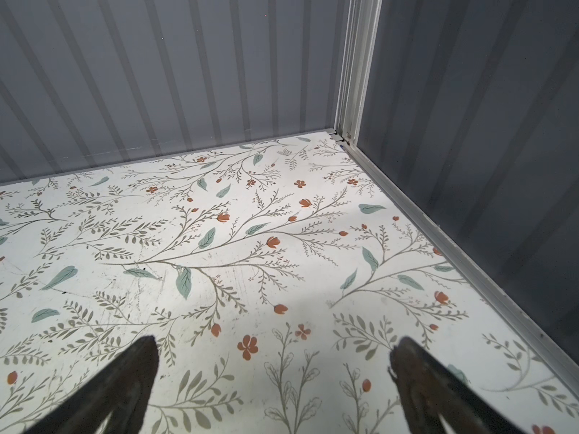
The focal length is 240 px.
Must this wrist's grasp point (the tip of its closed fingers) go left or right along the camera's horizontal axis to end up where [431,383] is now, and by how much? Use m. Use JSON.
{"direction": "right", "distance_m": 0.049}

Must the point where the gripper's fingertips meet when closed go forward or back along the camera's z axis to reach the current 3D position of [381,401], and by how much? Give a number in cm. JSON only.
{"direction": "forward", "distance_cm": 7.8}

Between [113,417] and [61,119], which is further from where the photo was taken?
[61,119]

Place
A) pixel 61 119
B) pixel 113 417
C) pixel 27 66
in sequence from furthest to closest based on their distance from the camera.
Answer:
pixel 61 119 → pixel 27 66 → pixel 113 417

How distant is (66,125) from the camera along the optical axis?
1.202ft

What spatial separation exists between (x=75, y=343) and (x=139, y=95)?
340 millimetres

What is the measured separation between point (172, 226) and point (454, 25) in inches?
14.97

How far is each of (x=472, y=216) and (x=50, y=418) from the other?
1.190ft

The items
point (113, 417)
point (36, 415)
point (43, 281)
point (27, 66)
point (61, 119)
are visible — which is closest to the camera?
point (113, 417)

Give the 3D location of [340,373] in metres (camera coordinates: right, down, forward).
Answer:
(0.037, 0.108, 0.184)

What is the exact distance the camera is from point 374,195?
1.074 ft

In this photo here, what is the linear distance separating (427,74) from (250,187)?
0.265 meters

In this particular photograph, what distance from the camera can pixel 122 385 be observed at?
0.071 meters

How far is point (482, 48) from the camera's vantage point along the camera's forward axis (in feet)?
0.814

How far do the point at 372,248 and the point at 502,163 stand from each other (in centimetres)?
14.9

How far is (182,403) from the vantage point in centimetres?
16.9

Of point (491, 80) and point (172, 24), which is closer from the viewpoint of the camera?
point (491, 80)

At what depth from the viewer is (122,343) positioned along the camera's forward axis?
0.641 feet

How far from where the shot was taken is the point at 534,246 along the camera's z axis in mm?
242

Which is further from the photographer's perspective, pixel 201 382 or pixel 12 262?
pixel 12 262

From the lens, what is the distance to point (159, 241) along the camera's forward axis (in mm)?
272

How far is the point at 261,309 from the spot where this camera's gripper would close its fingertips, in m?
0.126

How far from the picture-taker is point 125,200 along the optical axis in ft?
1.058

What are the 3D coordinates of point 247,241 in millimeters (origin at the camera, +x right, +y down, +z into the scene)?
(-49, 26, 273)

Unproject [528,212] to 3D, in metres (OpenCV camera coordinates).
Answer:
(0.223, -0.004, 0.241)

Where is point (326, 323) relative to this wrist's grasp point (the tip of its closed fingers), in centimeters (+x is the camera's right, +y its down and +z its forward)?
(3.7, 3.6, 11.5)

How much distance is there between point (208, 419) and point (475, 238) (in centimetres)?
31.8
